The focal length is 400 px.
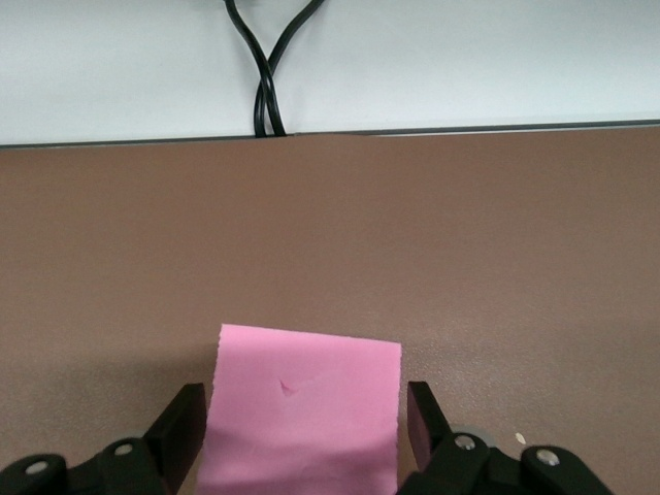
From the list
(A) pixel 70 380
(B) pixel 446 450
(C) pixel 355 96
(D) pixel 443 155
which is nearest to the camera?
(B) pixel 446 450

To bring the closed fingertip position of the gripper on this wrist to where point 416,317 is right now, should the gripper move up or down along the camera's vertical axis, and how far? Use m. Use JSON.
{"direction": "up", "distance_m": 0.026}

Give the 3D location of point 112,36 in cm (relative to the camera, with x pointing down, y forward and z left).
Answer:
(-14.3, 26.5, 14.7)

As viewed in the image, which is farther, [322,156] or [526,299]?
[322,156]

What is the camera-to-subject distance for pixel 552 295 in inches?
7.83

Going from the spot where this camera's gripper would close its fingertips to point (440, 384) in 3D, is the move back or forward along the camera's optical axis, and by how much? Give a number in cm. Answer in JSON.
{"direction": "forward", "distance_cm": 2.1}

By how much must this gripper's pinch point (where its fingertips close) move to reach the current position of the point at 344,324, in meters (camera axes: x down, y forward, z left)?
(-0.023, 0.031, -0.017)

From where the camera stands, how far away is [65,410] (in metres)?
0.182

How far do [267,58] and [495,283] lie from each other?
0.647 feet

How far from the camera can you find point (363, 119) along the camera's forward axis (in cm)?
24.6

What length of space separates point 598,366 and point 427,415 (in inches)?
4.49

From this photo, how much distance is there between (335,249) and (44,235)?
0.509 feet

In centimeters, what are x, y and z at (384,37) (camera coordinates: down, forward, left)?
(-14.1, 26.4, -3.4)

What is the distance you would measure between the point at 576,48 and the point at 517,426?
24.1 centimetres

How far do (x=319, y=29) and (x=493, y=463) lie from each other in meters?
0.266

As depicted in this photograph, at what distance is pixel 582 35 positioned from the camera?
264 millimetres

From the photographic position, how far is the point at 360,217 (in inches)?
8.38

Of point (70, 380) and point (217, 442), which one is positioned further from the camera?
point (70, 380)

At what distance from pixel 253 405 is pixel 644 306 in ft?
0.638

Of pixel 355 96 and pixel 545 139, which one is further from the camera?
pixel 355 96

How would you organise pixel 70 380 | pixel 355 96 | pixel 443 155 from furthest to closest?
pixel 355 96 → pixel 443 155 → pixel 70 380

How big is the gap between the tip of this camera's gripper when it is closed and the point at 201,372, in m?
0.056

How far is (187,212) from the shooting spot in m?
0.214

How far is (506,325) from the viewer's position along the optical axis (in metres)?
0.194

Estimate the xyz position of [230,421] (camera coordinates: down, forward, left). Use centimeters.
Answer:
(5.5, 12.7, 3.3)

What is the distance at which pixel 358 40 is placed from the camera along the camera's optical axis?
0.264 m

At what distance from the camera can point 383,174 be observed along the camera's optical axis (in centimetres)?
22.1
